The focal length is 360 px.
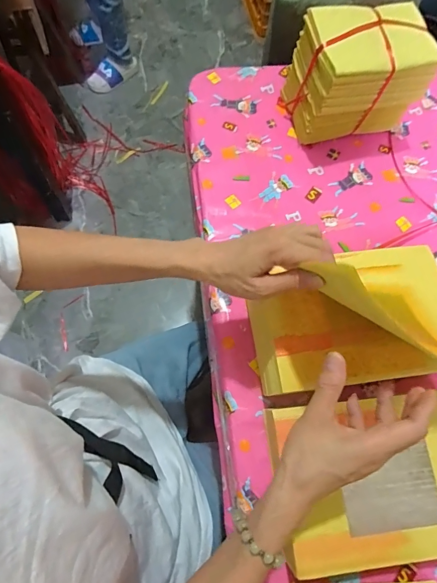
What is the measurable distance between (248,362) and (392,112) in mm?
435

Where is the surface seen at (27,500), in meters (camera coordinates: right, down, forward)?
(-0.121, 0.133, 0.219)

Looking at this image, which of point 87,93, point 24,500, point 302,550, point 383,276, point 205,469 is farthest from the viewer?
point 87,93

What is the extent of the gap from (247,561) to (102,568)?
0.12 meters

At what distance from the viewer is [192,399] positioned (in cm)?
154.0

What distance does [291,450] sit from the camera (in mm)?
291

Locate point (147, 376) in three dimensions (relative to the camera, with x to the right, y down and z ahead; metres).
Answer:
(-0.127, 0.152, 0.629)

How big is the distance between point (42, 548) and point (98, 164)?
4.621 feet

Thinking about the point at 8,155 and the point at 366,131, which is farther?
the point at 8,155

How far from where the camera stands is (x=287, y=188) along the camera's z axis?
563 mm

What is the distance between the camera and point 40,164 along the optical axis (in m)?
1.18

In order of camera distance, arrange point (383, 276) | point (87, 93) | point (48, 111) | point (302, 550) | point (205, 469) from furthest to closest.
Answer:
point (87, 93)
point (48, 111)
point (205, 469)
point (383, 276)
point (302, 550)

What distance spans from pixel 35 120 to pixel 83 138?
1.267 ft

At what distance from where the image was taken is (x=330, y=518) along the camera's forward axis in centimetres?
36.2

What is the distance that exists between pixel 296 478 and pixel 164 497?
0.986 feet

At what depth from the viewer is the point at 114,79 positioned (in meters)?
1.53

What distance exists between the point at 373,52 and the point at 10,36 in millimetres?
1390

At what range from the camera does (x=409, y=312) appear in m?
0.42

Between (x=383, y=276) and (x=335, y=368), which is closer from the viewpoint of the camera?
(x=335, y=368)

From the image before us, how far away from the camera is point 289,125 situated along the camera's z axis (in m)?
0.60

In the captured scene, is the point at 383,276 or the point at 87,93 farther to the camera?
the point at 87,93

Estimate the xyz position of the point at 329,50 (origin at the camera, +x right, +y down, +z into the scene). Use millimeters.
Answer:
(145, -314, 487)

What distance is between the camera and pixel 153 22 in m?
1.63
